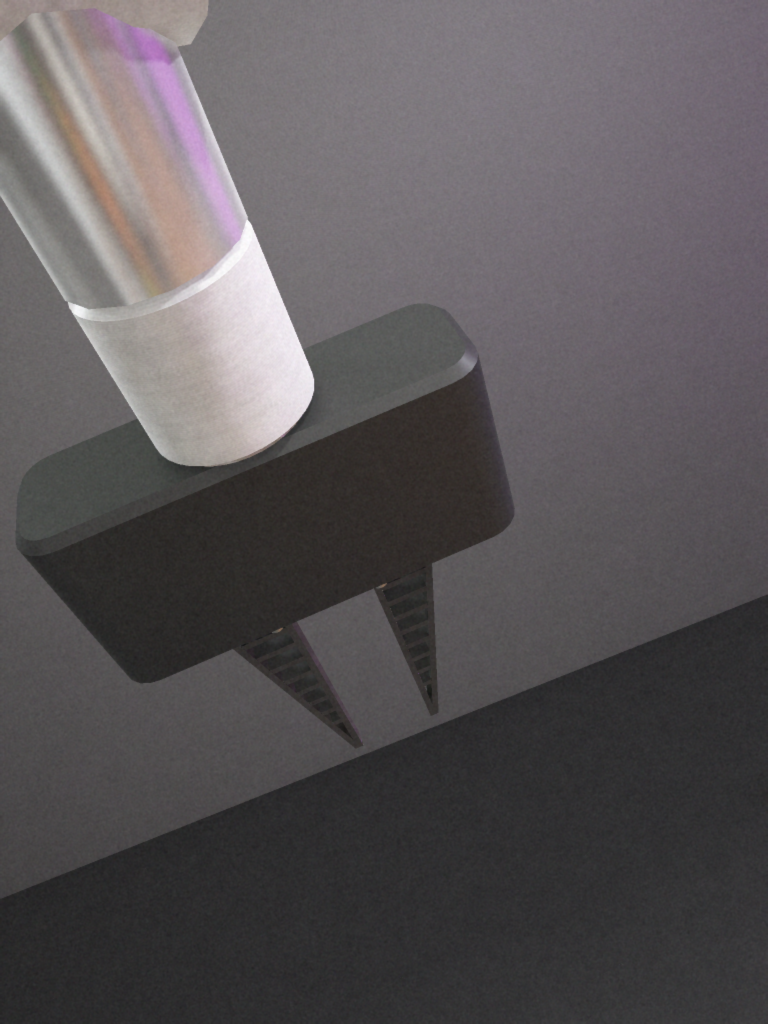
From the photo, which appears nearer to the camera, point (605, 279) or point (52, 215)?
point (52, 215)

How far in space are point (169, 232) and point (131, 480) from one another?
2.80 inches

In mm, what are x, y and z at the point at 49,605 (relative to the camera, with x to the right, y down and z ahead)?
(-798, 223, 2019)

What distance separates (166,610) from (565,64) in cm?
216.7

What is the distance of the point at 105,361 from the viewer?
193 millimetres

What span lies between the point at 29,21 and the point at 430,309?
12.1 cm

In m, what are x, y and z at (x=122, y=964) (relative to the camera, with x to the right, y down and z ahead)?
(-0.537, 0.929, 1.738)

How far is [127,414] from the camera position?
1977 millimetres

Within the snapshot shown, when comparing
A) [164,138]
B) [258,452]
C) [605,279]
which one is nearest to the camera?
[164,138]

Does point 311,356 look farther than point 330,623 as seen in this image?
No

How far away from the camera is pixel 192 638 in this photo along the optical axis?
0.794 feet

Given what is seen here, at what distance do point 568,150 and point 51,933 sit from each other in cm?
220.2

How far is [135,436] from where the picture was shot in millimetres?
229

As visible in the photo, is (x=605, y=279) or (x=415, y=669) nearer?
(x=415, y=669)

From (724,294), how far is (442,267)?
2.514ft

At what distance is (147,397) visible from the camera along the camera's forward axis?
0.194 m

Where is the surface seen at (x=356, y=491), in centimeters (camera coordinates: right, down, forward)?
(-0.7, -0.5, 22.5)

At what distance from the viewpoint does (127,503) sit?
21.0 centimetres

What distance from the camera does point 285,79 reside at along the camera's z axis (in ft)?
6.284

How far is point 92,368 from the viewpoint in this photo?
6.378 feet

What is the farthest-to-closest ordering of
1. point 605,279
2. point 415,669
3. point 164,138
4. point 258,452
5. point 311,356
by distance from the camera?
point 605,279
point 415,669
point 311,356
point 258,452
point 164,138

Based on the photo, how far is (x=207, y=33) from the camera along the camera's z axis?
1.867 meters

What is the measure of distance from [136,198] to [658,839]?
5.548 ft
